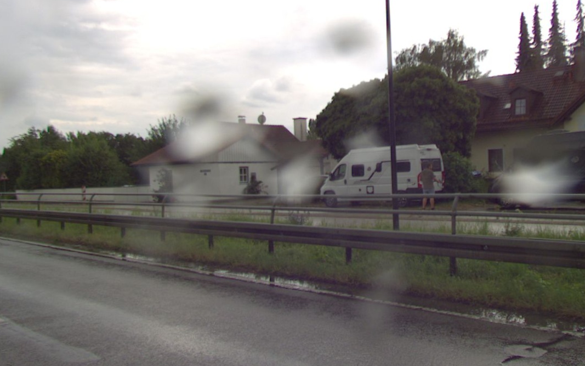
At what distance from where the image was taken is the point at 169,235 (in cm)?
1447

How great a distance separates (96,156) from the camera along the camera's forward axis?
44.6m

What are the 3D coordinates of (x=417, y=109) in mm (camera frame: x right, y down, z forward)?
(6153, -3506, 26453)

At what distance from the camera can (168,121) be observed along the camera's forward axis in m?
48.8

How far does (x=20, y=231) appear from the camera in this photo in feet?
60.7

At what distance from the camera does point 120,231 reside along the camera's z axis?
16.8 metres

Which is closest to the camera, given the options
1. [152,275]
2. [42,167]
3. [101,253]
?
[152,275]

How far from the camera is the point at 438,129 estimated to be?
26643 mm

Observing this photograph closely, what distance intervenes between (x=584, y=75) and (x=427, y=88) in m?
13.4

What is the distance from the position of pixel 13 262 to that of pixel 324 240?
679 cm

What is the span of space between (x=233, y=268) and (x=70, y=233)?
843 cm

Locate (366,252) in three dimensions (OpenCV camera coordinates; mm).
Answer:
(1391, 1267, 10144)

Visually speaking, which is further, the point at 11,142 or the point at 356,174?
the point at 11,142

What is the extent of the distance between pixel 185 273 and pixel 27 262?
3.52m

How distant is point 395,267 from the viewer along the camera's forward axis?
8.75 metres

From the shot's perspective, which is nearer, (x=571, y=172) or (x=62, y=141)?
(x=571, y=172)

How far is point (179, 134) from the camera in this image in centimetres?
4738

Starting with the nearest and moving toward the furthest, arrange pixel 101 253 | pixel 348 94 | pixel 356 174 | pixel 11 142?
pixel 101 253, pixel 356 174, pixel 348 94, pixel 11 142

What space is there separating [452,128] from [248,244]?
1814cm

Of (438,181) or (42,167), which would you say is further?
(42,167)

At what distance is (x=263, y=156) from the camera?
4091 centimetres

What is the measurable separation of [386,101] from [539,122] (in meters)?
10.9

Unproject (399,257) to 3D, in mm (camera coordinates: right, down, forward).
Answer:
(1862, 1252, 9364)
